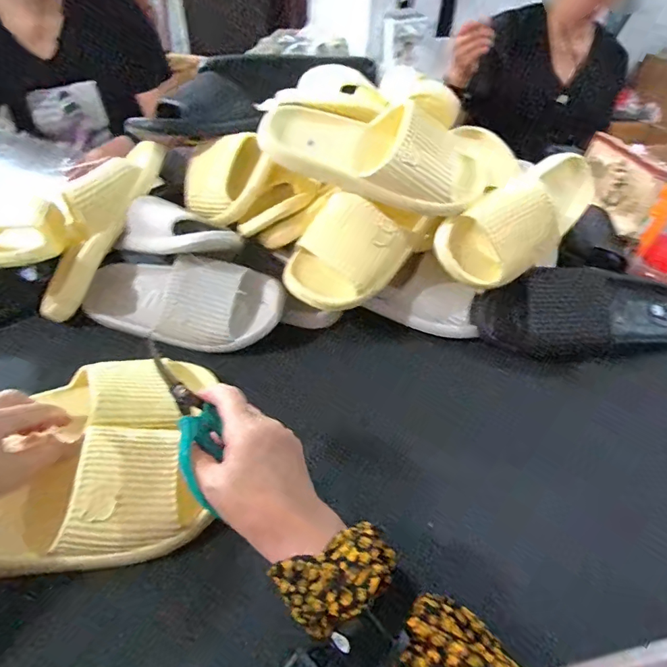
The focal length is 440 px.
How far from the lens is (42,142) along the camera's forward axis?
1.023 m

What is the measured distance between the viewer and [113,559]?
344 millimetres

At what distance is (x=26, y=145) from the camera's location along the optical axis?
0.988 meters

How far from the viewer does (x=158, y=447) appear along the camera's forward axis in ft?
1.279

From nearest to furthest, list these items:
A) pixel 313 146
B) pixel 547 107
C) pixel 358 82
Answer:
pixel 313 146 → pixel 358 82 → pixel 547 107

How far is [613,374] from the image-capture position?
0.574 meters

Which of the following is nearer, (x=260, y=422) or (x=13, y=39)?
(x=260, y=422)

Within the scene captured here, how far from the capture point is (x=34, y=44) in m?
0.978

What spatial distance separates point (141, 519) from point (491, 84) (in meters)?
1.391

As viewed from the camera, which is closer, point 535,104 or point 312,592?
point 312,592

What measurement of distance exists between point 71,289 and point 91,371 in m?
0.180

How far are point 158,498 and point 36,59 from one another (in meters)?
1.163

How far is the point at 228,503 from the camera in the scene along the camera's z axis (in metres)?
0.297

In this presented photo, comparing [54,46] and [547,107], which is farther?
[547,107]

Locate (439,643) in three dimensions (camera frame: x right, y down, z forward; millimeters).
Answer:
(63, 185, 262)

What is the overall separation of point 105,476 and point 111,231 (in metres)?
0.325

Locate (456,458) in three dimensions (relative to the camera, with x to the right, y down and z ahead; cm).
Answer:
(16.5, 16.8, 58.8)

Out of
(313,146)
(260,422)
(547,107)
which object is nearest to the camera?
(260,422)

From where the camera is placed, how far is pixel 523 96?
1.268m

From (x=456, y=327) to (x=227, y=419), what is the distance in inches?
13.46

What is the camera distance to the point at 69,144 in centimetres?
107.8

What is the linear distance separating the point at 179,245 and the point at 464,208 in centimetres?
31.8

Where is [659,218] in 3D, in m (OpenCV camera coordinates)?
(0.502, -0.177, 0.676)
